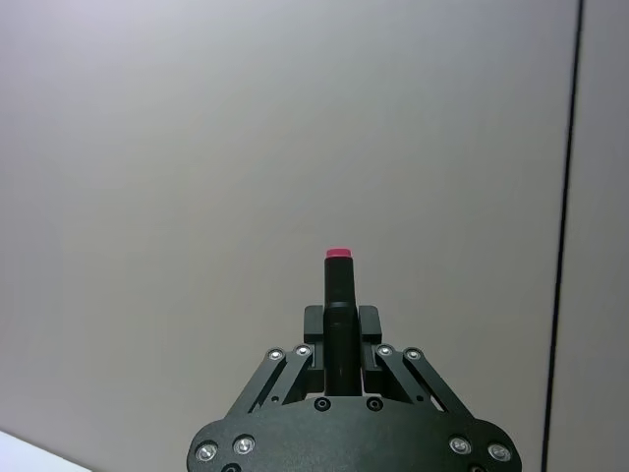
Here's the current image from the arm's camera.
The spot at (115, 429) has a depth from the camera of 471 millimeters.
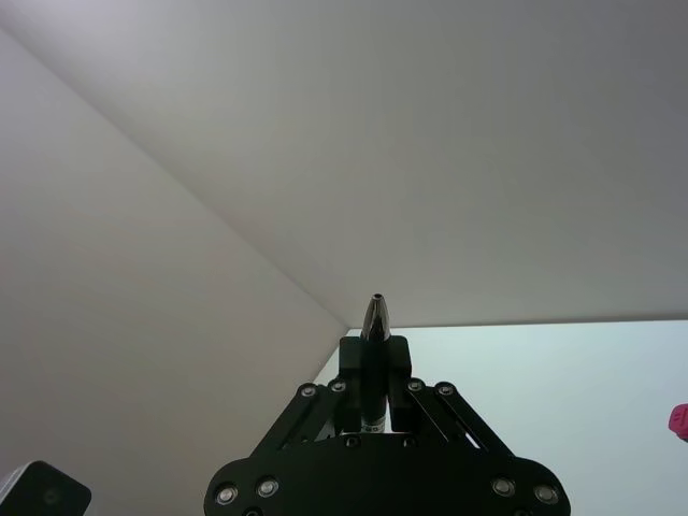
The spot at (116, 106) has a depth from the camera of 771 millimeters.
